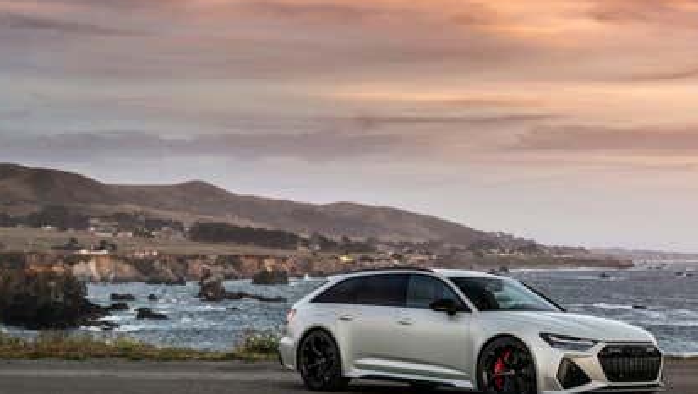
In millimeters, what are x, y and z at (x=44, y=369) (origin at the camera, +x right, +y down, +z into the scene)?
(-4865, 2764, 22549)

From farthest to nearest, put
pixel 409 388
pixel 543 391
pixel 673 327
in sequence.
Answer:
pixel 673 327 > pixel 409 388 > pixel 543 391

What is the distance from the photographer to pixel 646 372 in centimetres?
1658

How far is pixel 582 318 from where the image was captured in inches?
662

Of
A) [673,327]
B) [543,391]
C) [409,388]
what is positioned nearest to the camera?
[543,391]

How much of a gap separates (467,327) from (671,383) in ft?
16.5

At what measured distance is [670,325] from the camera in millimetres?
75470

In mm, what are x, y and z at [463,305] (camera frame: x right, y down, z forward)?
(1411, 1329, 17075)

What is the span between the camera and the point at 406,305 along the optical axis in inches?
696

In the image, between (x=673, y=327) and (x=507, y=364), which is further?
(x=673, y=327)

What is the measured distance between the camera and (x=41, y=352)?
25.5 meters

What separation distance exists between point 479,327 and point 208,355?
32.0 ft

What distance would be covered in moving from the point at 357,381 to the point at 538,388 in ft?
15.9

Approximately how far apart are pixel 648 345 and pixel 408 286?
3.16 metres

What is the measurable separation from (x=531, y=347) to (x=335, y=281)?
3563 mm

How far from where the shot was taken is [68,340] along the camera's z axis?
27.4 metres

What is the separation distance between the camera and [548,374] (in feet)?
52.6

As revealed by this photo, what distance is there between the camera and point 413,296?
1772cm

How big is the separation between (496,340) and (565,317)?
35.2 inches

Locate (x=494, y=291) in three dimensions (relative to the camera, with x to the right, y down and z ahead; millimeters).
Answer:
(1835, 1195, 17543)

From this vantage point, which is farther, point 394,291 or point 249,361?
point 249,361

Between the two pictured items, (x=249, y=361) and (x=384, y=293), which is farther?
(x=249, y=361)

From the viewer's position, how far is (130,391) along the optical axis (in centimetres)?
1870
